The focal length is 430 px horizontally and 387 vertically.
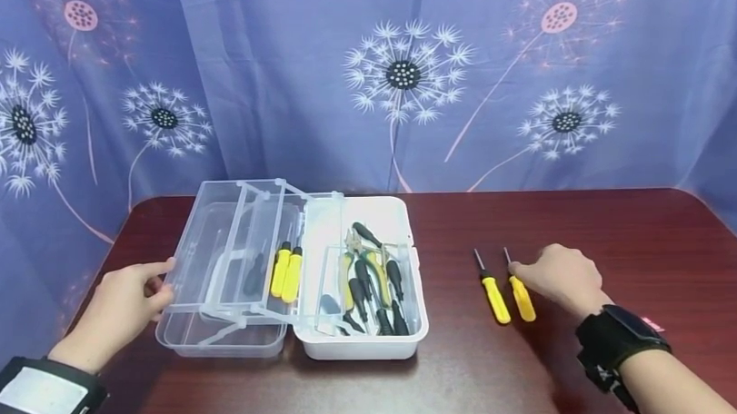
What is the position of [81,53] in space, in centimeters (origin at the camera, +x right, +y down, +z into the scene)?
(-38.6, -23.1, 54.4)

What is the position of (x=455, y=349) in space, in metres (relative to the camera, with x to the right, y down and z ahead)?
(0.109, 0.200, 0.565)

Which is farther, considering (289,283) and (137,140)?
(137,140)

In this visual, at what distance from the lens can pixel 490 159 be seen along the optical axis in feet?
2.420

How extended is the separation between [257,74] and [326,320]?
1.256ft

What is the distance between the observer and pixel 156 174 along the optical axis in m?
0.722

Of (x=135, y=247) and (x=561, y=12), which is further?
(x=135, y=247)

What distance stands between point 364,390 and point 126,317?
28.5cm

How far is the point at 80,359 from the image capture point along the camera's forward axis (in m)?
0.354

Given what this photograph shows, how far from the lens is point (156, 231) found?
0.722 meters

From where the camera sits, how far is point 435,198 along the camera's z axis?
0.811m

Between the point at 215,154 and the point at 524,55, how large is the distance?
1.613ft

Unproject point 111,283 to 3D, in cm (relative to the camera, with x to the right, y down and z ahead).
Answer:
(-25.4, 8.5, 40.9)

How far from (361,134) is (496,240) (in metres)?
0.282

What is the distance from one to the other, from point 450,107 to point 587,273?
12.18 inches

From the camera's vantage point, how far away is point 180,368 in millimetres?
531

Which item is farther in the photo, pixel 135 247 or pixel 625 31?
pixel 135 247

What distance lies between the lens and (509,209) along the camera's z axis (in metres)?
0.775

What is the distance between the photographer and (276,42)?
1.802 feet

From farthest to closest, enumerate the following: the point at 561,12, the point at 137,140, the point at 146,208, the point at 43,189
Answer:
the point at 146,208 → the point at 137,140 → the point at 561,12 → the point at 43,189

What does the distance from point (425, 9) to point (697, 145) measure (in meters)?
0.517

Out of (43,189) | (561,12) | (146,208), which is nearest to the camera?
(43,189)

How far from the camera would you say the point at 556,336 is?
58.0 centimetres
